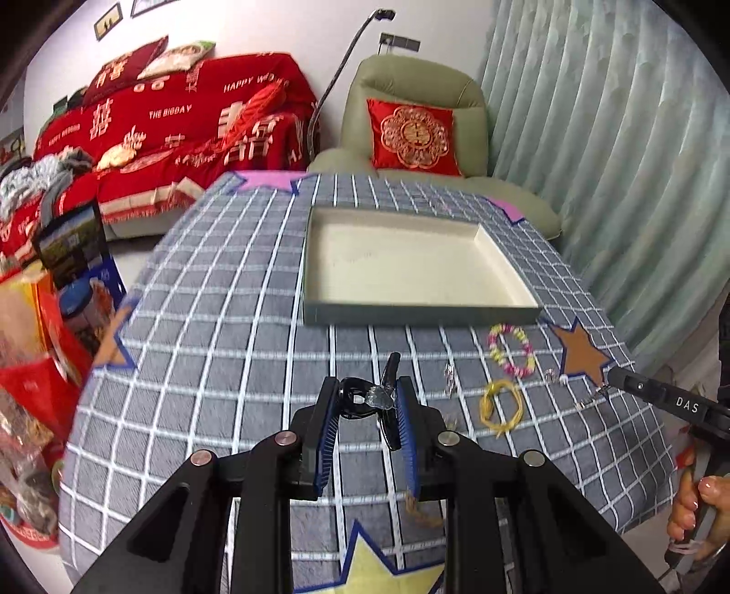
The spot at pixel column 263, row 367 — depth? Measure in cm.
23.7cm

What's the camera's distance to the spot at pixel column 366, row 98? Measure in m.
1.051m

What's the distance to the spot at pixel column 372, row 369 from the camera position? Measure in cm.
25.4cm

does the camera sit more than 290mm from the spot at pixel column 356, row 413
no

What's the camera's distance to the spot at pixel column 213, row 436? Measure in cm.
18.4cm

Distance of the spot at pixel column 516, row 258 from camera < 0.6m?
yes

